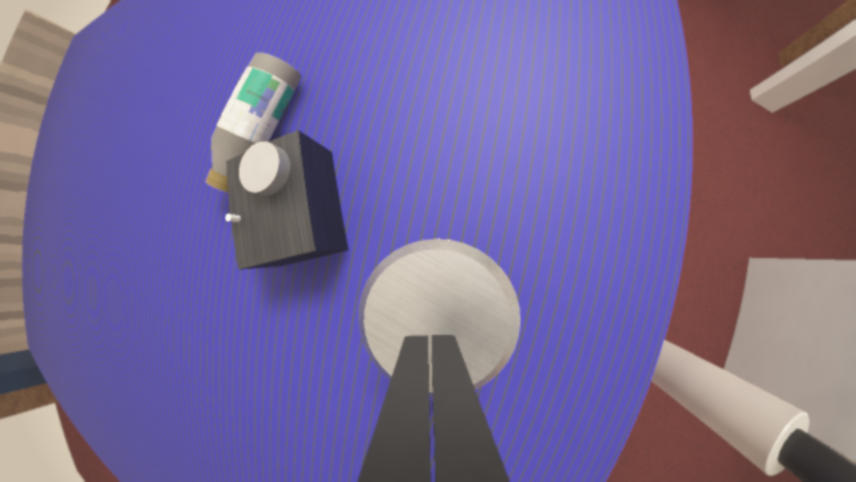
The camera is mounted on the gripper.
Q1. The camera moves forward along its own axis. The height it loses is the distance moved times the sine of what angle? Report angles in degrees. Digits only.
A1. 81

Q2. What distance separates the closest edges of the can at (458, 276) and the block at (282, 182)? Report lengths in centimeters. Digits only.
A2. 6

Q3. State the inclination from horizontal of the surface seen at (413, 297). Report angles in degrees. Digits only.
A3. 0

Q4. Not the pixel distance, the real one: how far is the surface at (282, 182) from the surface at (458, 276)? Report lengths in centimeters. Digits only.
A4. 14

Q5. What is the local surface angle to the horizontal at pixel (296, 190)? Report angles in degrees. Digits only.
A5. 0

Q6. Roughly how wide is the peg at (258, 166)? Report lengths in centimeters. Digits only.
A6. 3

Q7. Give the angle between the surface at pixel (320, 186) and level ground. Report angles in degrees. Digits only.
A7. 90

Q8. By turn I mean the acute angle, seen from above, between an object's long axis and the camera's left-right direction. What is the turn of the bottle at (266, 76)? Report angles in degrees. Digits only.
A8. 64

